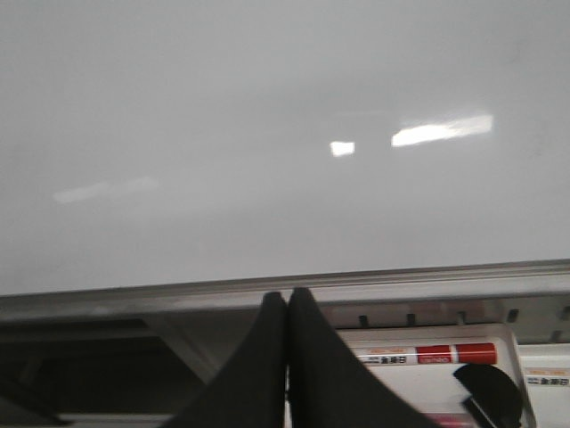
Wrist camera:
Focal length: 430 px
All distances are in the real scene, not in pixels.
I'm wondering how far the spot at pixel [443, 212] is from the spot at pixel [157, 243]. Best guess: 17.9 centimeters.
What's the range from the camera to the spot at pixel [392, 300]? Depth: 26.2 centimeters.
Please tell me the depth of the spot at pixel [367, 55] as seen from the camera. Depth: 24.0 centimeters.
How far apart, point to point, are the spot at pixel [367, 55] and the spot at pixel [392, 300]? I get 14.2 centimeters.
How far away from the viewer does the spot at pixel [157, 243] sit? It's about 28.7 centimeters away.
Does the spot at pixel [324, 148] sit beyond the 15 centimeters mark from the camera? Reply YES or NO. YES
